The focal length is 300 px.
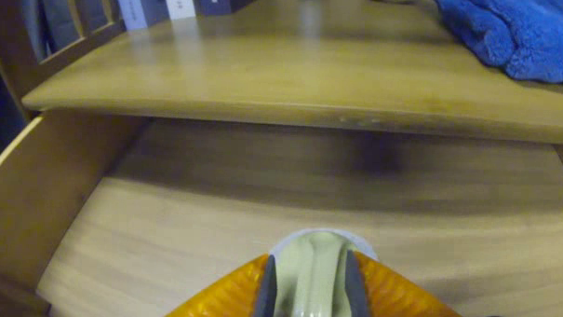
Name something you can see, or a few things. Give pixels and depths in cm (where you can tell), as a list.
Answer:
- crumpled blue towel [537, 30]: 11.3 cm
- wooden drawer [32, 202]
- countertop [305, 72]: 16.3 cm

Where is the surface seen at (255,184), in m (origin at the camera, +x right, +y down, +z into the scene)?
(-0.023, 0.025, 0.260)

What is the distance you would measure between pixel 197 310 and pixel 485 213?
0.22 metres

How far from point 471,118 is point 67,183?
1.028 ft

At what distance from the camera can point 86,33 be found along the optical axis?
24.6cm

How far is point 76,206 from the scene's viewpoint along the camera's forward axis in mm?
245

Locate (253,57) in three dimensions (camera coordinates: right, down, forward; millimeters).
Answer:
(-19, -75, 188)

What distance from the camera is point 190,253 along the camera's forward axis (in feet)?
0.70

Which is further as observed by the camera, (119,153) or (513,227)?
(119,153)

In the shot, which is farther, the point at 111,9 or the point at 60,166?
the point at 111,9

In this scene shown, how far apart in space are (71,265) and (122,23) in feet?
0.98

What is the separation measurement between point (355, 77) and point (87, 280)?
10.39 inches

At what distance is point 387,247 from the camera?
0.650ft

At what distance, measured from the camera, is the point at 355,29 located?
219 millimetres

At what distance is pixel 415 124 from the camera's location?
0.416 ft

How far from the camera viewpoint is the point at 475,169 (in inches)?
9.38

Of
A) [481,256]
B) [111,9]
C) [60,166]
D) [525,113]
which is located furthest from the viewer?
[111,9]

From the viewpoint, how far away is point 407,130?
129mm
